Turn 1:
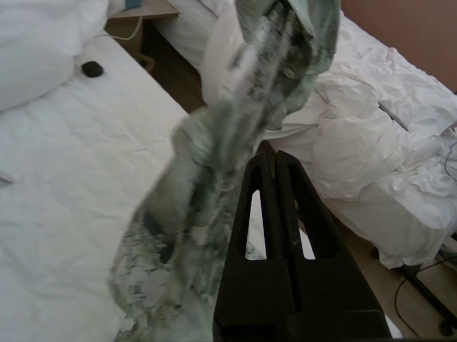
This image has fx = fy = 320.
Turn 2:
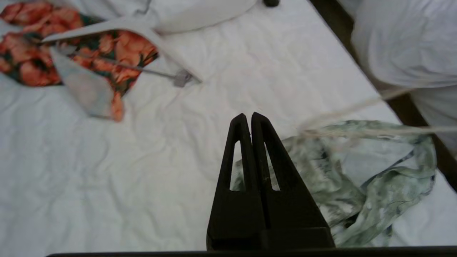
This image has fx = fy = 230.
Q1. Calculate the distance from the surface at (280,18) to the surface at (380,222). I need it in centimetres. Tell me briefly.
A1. Around 67.9 cm, point to point.

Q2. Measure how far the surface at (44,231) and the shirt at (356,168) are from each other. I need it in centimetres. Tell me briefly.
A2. Around 65.7 cm.

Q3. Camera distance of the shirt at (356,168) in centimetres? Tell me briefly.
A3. 51.7 cm, roughly.

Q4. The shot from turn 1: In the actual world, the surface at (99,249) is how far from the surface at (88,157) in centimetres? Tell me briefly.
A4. ~24.8 cm

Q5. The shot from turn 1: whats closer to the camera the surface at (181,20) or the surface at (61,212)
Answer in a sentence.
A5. The closer one is the surface at (61,212).

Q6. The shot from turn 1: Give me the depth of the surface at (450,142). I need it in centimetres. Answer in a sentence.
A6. The depth is 128.6 cm.

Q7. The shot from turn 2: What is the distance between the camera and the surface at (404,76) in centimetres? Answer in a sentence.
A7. The camera is 95.6 cm from the surface at (404,76).

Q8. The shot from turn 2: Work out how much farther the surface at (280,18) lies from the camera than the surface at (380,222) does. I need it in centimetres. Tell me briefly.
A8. 34.1 cm.

